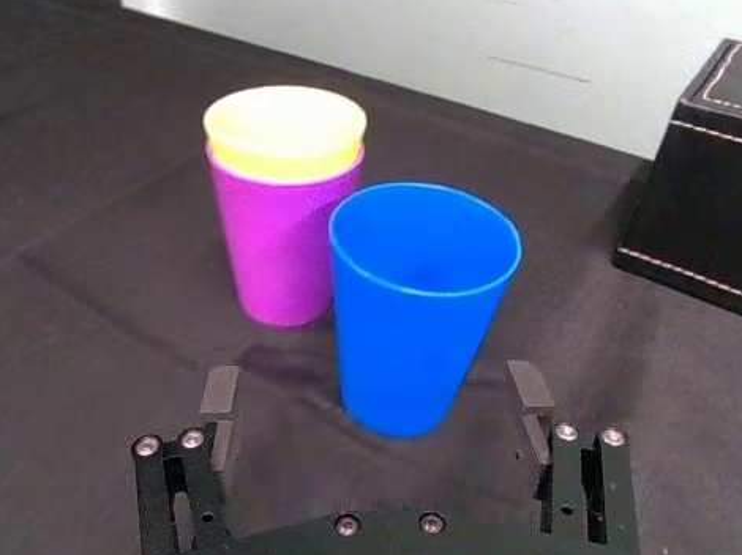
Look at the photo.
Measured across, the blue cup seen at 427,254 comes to 5.5 cm.
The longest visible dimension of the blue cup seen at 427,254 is 9.3 cm.
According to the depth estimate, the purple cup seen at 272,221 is 23.8 cm from the camera.
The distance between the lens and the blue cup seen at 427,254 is 24.6 cm.
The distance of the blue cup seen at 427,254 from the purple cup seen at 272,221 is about 6.2 cm.
